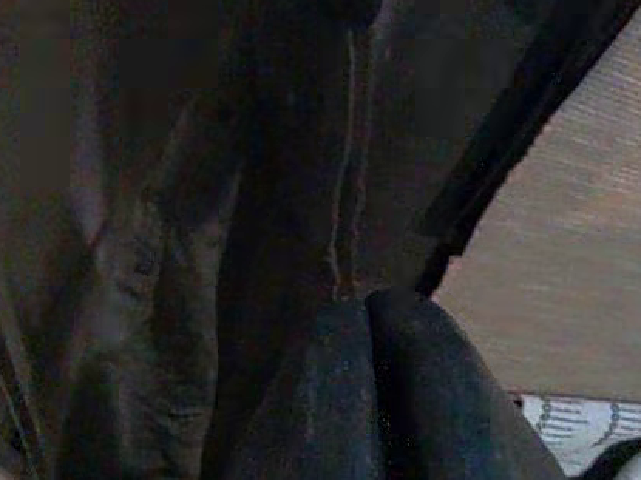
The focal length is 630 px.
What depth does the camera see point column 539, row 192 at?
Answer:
6.5 inches
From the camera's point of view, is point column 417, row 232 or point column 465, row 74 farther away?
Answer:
point column 417, row 232
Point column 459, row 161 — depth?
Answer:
6.5 inches
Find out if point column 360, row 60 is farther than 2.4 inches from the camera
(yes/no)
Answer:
yes
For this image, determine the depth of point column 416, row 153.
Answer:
6.5 inches
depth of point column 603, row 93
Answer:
5.9 inches
